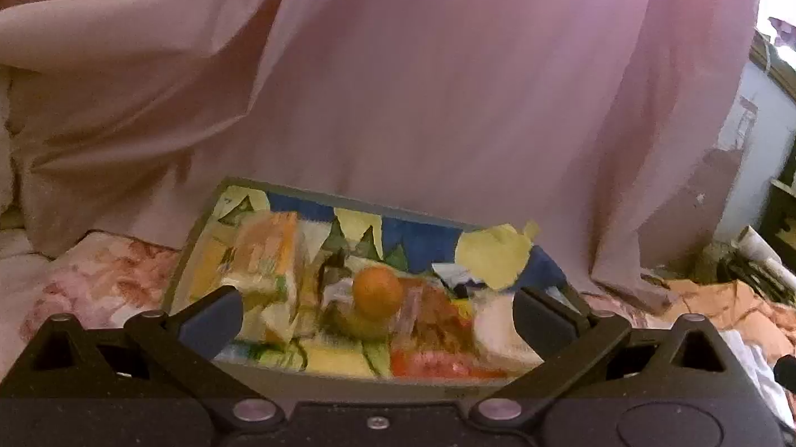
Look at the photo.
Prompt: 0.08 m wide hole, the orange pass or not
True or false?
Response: True

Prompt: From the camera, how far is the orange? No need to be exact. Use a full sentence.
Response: Judging by eye, the orange is 0.27 m from the camera.

